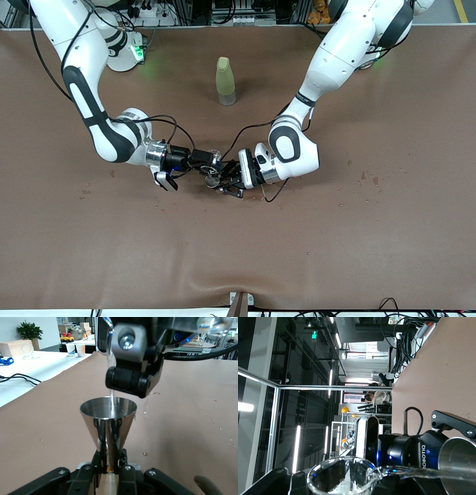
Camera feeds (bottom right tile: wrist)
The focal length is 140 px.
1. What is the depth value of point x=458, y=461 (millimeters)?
~128 mm
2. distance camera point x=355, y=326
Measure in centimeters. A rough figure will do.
~87 cm
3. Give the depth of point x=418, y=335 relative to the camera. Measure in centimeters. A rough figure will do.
~65 cm
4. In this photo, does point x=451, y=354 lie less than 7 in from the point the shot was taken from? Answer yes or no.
No
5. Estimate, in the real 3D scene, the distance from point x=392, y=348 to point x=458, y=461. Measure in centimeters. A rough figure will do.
~132 cm
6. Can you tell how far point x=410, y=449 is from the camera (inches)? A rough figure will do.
~8 in
